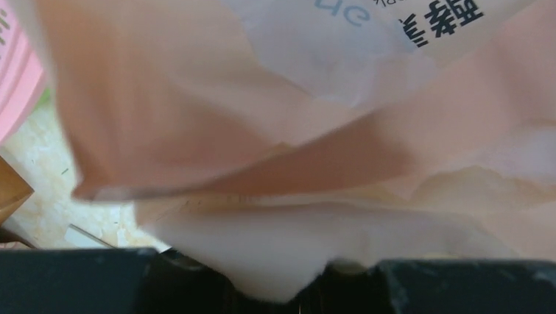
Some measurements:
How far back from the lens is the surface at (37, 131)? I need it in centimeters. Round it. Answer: 37 cm
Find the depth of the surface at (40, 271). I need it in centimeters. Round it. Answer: 3 cm
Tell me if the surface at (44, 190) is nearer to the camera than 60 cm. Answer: yes
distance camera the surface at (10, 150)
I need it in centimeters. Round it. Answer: 40 cm
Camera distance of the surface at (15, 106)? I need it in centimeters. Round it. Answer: 25 cm
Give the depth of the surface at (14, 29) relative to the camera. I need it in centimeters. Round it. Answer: 21 cm
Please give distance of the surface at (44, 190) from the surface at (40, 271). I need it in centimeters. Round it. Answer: 47 cm
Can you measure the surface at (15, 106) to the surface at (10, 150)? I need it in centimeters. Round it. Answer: 20 cm
